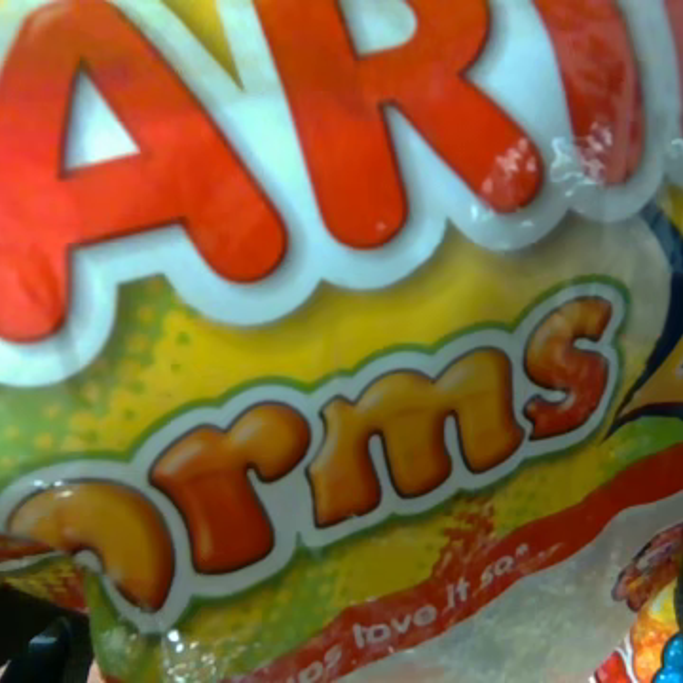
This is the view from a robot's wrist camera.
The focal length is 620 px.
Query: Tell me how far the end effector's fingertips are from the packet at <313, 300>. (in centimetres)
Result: Around 5.7 cm.
